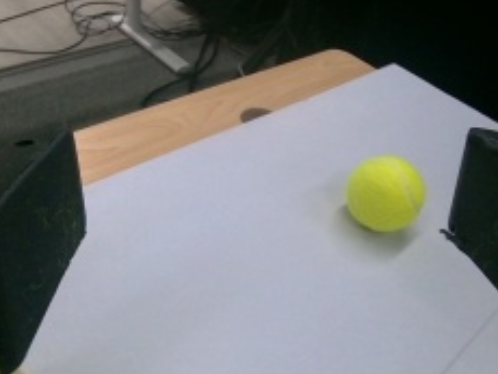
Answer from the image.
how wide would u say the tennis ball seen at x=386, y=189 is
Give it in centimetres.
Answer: 6.4 cm
